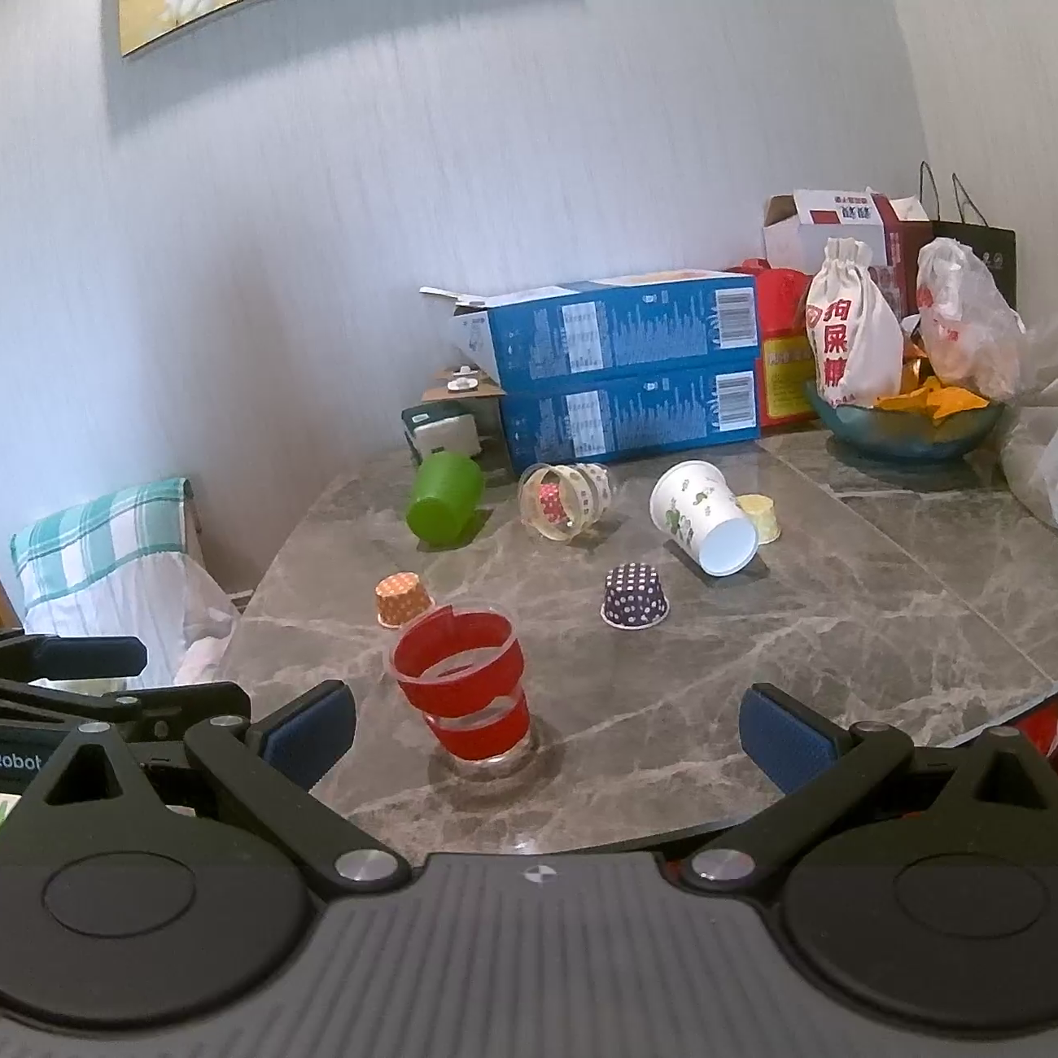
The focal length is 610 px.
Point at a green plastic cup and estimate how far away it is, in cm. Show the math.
Pixel: (449, 483)
Edge pixels: (413, 487), (474, 511)
Size in the image = √((474 - 413)² + (511 - 487)²) = 66 px
Real size ≈ 6.3 cm
Distance = focal length · real size / size in the image = 610 · 6.3 / 66 = 58.2 cm
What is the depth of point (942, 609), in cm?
35.4
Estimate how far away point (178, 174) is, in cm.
68.8
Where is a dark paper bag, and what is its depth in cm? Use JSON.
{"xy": [992, 244], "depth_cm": 68.8}
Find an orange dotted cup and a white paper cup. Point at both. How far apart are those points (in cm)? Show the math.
Orange dotted cup: pixel (400, 596), depth ≈ 45.6 cm
White paper cup: pixel (693, 504), depth ≈ 44.6 cm
Gap in the image plane ≈ 23.3 cm
Depth gap = 45.6 - 44.6 = 1.0 cm
Distance = √(gap in the image plane² + depth gap²) = √(23.3² + 1.0²) = 23.3 cm
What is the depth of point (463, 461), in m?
0.609
